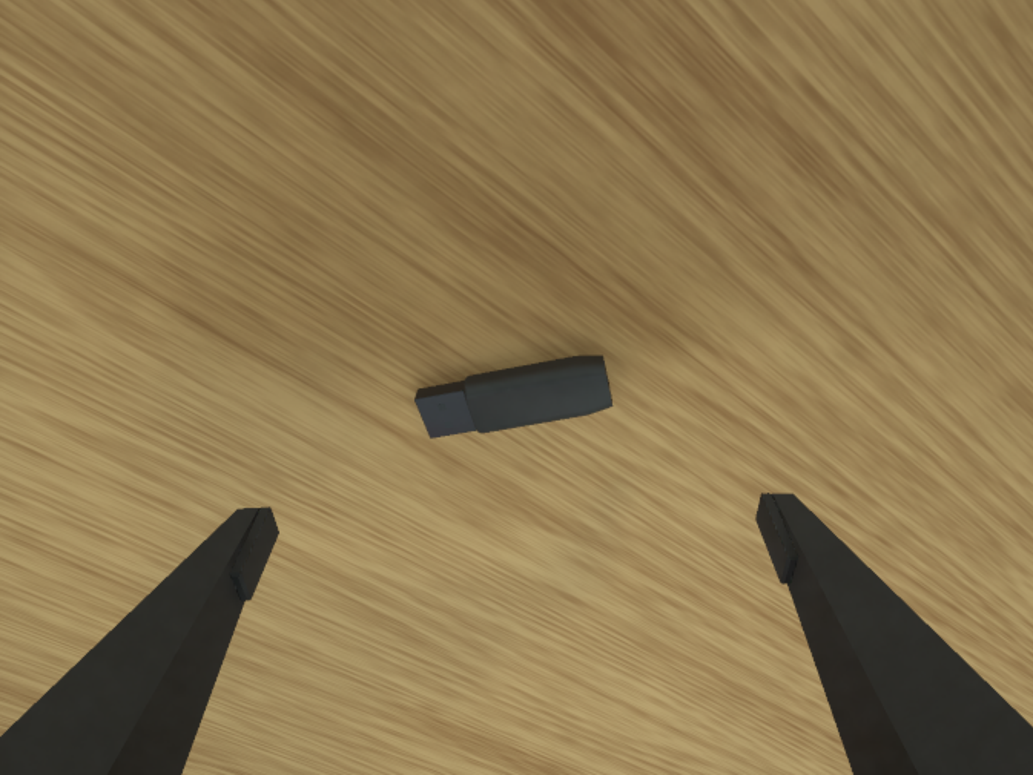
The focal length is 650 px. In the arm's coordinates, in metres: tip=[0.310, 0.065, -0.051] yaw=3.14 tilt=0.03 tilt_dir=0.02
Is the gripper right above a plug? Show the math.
Plug: at (516, 396)
Where the gripper would land: (525, 394)
Gap right in the picture ≈ -0.002 m
Gap up in the picture ≈ -0.001 m
Picture right, in the arm's axes = (cos(yaw), sin(yaw)) = (cos(3.14), sin(3.14)) = (-1.000, 0.002)
Picture up, in the arm's axes = (-sin(yaw), cos(yaw)) = (-0.002, -1.000)
Move = gap right × picture right + gap up × picture up = -0.002 × (-1.000, 0.002) + (-0.001) × (-0.002, -1.000) = (0.002, 0.001) m
New position = tip + move = (0.310, 0.065) + (0.002, 0.001) = (0.312, 0.066) m
Length of the move = √(0.002² + 0.001²) = 0.002 m
Lined up (within 0.02 m)? 0.002 < 0.02, so yes
